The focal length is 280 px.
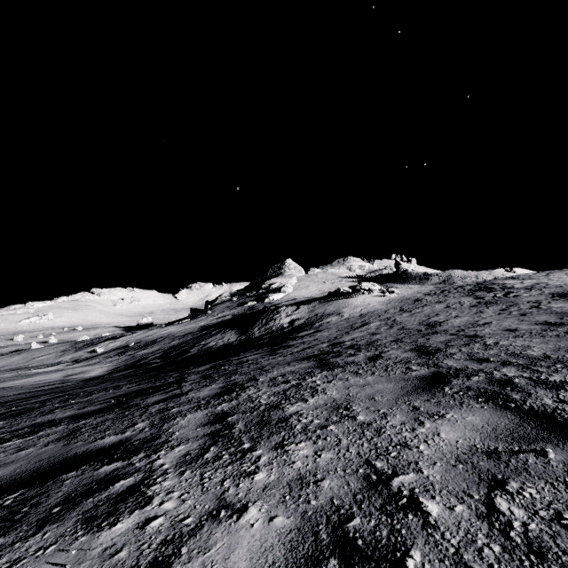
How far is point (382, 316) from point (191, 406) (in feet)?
49.1

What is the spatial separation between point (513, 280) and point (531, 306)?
1877 cm

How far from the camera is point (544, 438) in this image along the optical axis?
1987mm

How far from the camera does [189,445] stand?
8.64 feet

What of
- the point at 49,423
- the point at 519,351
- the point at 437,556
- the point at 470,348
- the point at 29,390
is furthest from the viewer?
the point at 29,390

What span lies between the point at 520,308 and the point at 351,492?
14148 mm

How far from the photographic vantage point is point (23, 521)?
5.77 ft

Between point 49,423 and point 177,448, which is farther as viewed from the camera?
point 49,423

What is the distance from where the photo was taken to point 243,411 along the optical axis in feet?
11.4

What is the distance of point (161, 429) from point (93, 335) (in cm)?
9319

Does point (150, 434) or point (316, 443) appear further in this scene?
point (150, 434)

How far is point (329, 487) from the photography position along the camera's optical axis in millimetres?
1729

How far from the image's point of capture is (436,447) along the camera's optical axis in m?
2.04

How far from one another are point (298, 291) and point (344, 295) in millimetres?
27384

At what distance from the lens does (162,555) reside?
1362mm

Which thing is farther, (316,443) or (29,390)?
(29,390)

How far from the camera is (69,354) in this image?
34719 millimetres

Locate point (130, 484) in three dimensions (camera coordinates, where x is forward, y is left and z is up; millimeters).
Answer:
(2049, 1104, -1444)

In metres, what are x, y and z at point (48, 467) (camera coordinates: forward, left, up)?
(2.53, 2.10, -1.63)

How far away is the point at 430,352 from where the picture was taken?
5820 mm

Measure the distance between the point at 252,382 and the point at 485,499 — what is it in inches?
160

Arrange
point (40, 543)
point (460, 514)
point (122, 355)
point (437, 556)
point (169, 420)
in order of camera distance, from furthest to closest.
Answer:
point (122, 355) → point (169, 420) → point (40, 543) → point (460, 514) → point (437, 556)

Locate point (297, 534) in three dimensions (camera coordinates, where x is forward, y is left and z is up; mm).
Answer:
(1389, -67, -1226)
